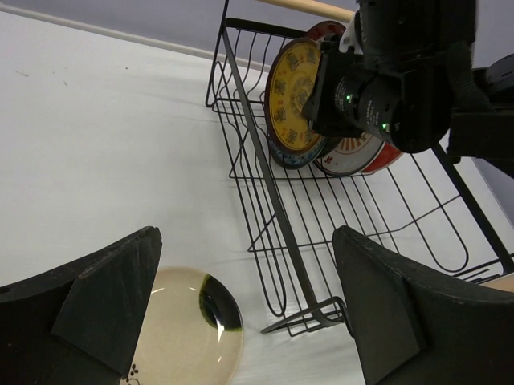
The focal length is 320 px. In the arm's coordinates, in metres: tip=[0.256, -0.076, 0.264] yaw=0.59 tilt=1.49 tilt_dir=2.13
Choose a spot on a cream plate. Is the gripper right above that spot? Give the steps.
Cream plate: at (189, 344)
Where the gripper would land: (174, 333)
Offset right in the image: about 0.019 m
Offset up in the image: about -0.010 m
Image right, in the arm's axes = (cos(yaw), sin(yaw)) = (cos(0.59), sin(0.59)) = (0.831, 0.556)
Image up, in the arm's axes = (-sin(yaw), cos(yaw)) = (-0.556, 0.831)
Move = offset right * image right + offset up * image up = 0.019 * (0.831, 0.556) + (-0.010) * (-0.556, 0.831) = (0.021, 0.002) m
Target = tip + move = (0.256, -0.076) + (0.021, 0.002) = (0.277, -0.074) m
Length of the move = sqrt(0.021^2 + 0.002^2) = 0.021 m
Lined up (within 0.02 m)? 0.021 >= 0.02, so no
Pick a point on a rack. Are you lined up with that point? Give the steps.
Rack: at (293, 208)
Where the gripper would land: (174, 333)
Offset right in the image: about 0.159 m
Offset up in the image: about 0.197 m
Image right, in the arm's axes = (cos(yaw), sin(yaw)) = (cos(0.59), sin(0.59)) = (0.831, 0.556)
Image up, in the arm's axes = (-sin(yaw), cos(yaw)) = (-0.556, 0.831)
Move = offset right * image right + offset up * image up = 0.159 * (0.831, 0.556) + 0.197 * (-0.556, 0.831) = (0.023, 0.252) m
Target = tip + move = (0.256, -0.076) + (0.023, 0.252) = (0.279, 0.176) m
Length of the move = sqrt(0.023^2 + 0.252^2) = 0.253 m
Lined up (within 0.02 m)? 0.253 >= 0.02, so no
